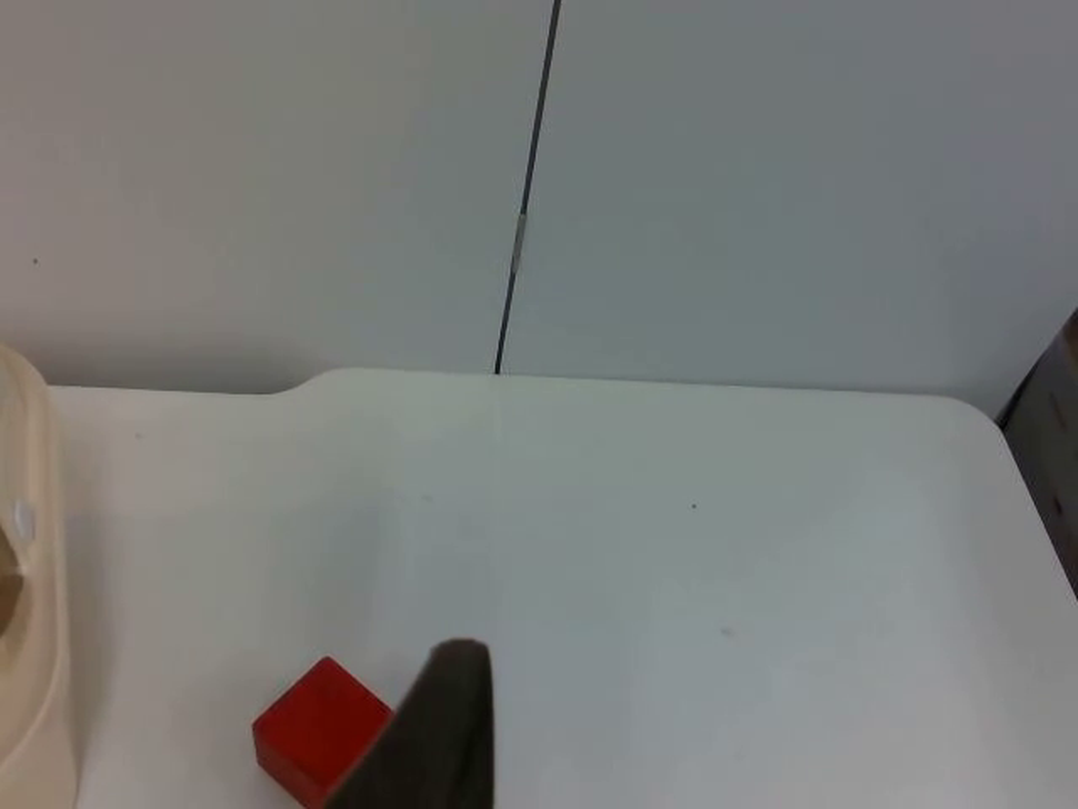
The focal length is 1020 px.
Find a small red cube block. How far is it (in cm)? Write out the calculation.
Pixel: (320, 728)
Endpoints: (274, 779), (360, 685)
Size in pixels = sqrt((360 - 274)^2 + (779 - 685)^2) = 127 px
Physical size ≈ 6.3 cm
Distance = focal length * physical size / size in pixels = 1020 * 6.3 / 127 = 50.6 cm
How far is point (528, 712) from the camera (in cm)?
56.7
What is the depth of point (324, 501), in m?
0.64
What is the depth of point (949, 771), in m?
0.58
